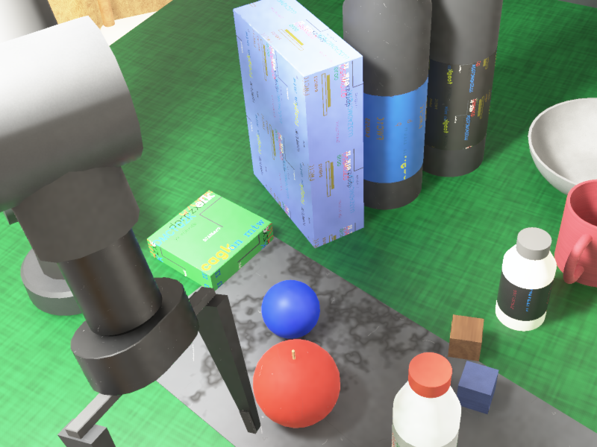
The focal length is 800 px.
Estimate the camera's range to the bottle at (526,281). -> About 28.9 inches.
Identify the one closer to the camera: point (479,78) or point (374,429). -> Point (374,429).
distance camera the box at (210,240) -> About 33.9 inches.
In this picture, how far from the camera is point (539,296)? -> About 29.5 inches.
